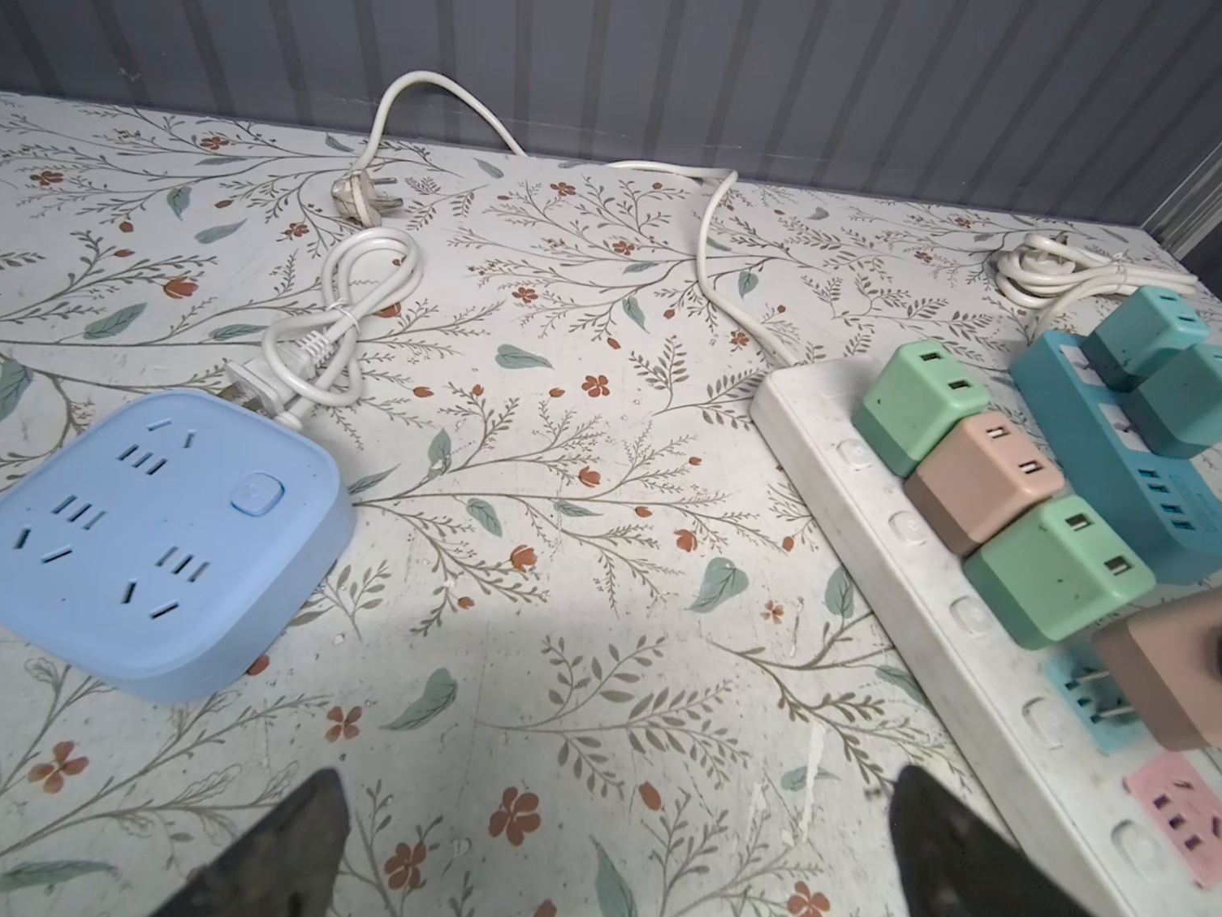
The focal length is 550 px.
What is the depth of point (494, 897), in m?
0.17
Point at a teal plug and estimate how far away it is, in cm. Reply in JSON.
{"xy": [1202, 394], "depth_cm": 29.0}
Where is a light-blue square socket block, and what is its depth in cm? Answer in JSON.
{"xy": [147, 560], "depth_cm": 18.4}
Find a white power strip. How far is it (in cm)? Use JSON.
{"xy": [1083, 830], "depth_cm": 18.9}
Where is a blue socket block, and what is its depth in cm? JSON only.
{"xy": [1148, 492], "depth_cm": 29.4}
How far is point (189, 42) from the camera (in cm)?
39.5
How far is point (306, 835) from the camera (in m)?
0.08
